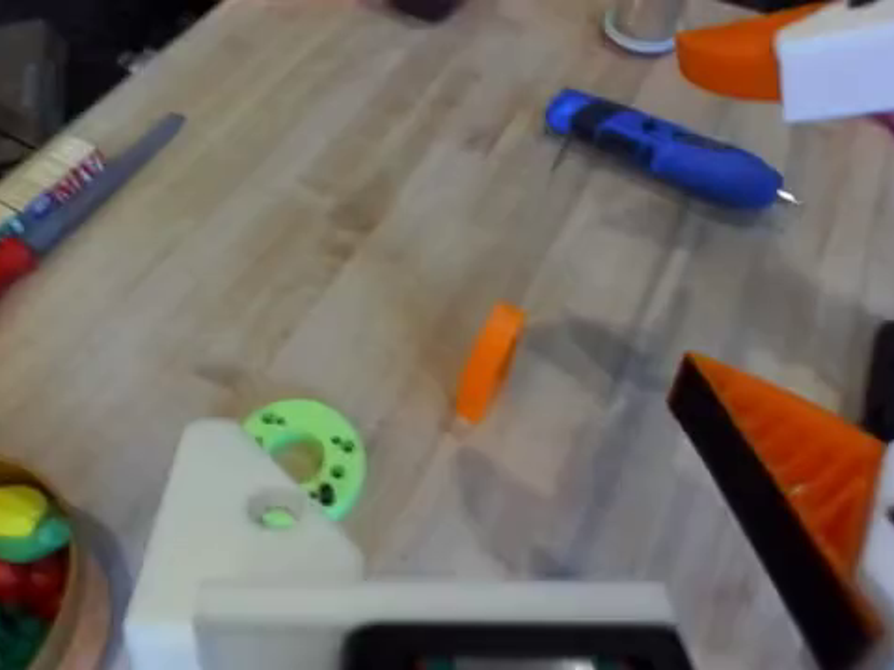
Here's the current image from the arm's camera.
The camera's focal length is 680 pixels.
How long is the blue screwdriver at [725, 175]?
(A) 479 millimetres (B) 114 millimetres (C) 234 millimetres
(C) 234 millimetres
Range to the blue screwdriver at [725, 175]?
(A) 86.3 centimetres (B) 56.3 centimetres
(B) 56.3 centimetres
